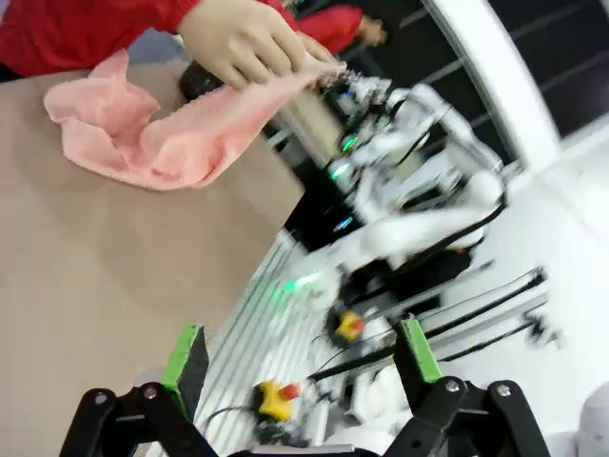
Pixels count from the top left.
Prompt: If you stretched a string from the surface at (93, 262) straight to the surface at (49, 330), how long would it be?
[A] 5.3 cm
[B] 8.3 cm
[C] 3.3 cm
[D] 13.2 cm
Response: D

Prompt: Can you estimate how far the surface at (504, 85) is from the surface at (245, 425)?
[A] 441.8 cm
[B] 140.9 cm
[C] 249.5 cm
Response: A

Prompt: What's the distance from my viewpoint to the surface at (93, 262)?
[A] 44.6 cm
[B] 24.1 cm
Response: A

Prompt: what depth is the surface at (504, 85) at
[A] 346.2 cm
[B] 693.4 cm
[C] 1388.9 cm
Response: A

